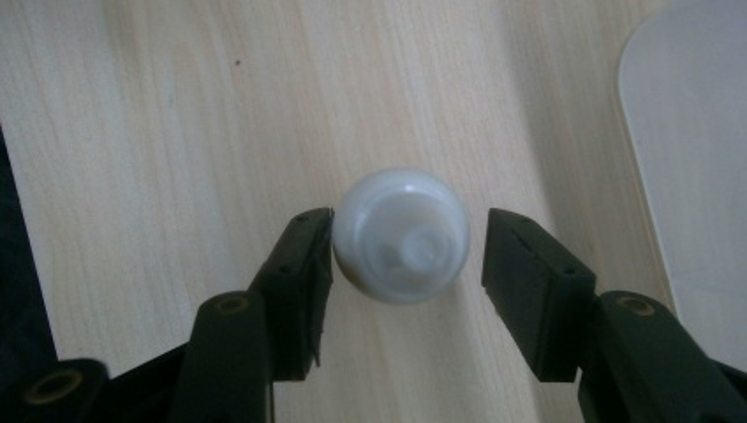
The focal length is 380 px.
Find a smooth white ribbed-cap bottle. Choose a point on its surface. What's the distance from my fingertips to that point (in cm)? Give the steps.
Where the fingertips would meet: pixel (403, 233), depth ≈ 11.2 cm
Smooth white ribbed-cap bottle: pixel (400, 226), depth ≈ 10.3 cm
Ahead = object depth − fingertip depth = 10.3 − 11.2 = -0.9 cm
Right of the fingertips ≈ -0.1 cm
Down from the fingertips ≈ -0.2 cm
Straight-line distance = √(ahead² + right² + down²) = √((-0.9)² + (-0.1)² + (-0.2)²) = 0.9 cm
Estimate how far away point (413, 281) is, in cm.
10.9
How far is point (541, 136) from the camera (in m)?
0.133
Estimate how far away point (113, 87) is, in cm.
12.8
